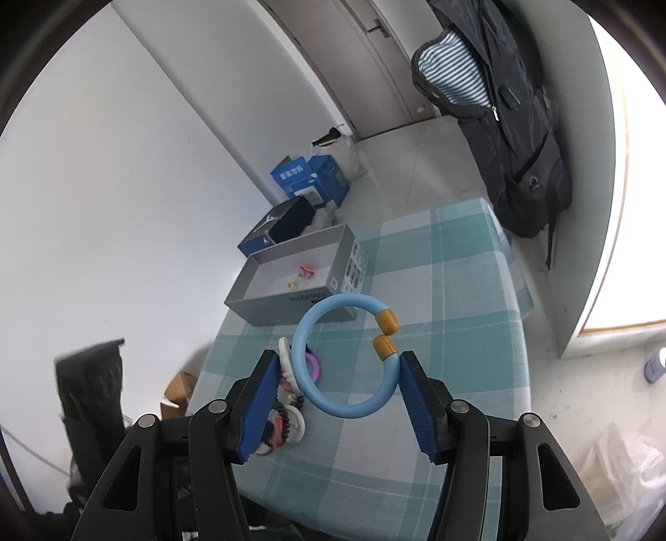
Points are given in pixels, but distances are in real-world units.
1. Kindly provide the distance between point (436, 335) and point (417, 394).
15.0 centimeters
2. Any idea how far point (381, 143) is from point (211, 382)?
roughly 217.1 centimeters
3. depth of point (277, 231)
I'd say 108.2 centimeters.
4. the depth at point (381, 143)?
The camera is 192.3 centimeters from point (381, 143).
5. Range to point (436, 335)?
22.3 centimeters.
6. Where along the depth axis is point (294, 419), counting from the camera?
The camera is 23.1 centimeters from point (294, 419).
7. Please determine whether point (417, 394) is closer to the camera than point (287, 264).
yes
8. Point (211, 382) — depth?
Maybe 34.5 centimeters.
